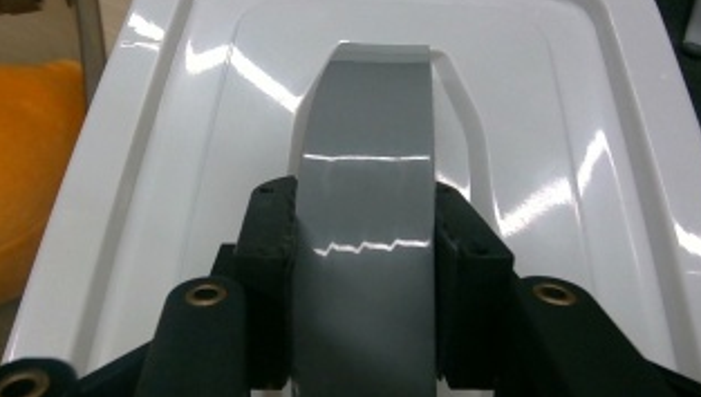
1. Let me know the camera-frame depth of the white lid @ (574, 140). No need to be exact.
Around 6 in.
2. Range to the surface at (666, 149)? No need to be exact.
Around 5 in.
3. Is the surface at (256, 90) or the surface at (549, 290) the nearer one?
The surface at (549, 290).
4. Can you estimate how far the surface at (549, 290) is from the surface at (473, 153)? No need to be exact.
Around 3 in.
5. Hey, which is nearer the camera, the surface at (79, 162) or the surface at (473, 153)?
The surface at (79, 162).
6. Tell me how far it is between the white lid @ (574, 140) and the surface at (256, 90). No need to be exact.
Around 4 in.
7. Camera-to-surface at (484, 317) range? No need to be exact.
Around 3 in.
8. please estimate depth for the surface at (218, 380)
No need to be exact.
Around 2 in.
